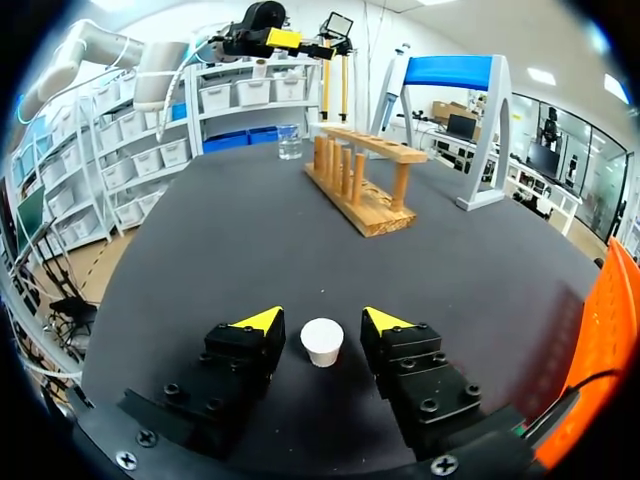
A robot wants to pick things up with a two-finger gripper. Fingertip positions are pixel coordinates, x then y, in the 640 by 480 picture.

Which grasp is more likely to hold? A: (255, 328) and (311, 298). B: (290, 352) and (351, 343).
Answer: B

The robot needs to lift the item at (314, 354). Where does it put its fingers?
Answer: [[284, 350], [358, 347]]

